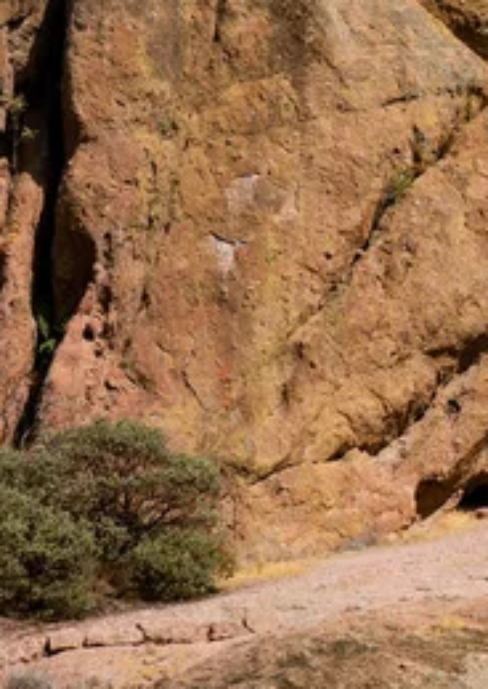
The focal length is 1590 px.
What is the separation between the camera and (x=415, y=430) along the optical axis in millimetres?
20842

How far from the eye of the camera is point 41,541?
650 inches

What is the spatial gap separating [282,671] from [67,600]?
14.6 feet

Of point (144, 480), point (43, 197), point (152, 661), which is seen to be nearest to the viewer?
point (152, 661)

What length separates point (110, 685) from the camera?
1352 cm

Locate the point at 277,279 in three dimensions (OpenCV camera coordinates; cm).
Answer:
(42, -82, 1996)

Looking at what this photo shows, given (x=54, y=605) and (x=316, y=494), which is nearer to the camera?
(x=54, y=605)

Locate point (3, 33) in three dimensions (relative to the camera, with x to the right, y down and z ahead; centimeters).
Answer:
(-328, -425, 2151)

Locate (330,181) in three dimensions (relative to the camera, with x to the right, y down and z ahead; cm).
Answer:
(112, -212, 2060)

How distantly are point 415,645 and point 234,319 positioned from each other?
23.4 ft

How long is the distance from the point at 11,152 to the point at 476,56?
681cm

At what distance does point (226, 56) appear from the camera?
2091cm

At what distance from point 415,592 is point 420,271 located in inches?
261

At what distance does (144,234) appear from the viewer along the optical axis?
19.9m

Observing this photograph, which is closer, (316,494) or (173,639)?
(173,639)

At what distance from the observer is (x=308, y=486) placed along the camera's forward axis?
19437mm

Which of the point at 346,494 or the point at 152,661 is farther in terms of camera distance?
the point at 346,494

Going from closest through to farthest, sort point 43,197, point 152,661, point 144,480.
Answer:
point 152,661, point 144,480, point 43,197

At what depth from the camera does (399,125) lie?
21.3 meters

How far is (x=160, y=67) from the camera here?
20.5 m

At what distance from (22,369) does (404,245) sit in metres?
5.23

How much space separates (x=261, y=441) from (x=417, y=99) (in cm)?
555

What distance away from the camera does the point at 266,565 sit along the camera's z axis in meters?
18.4
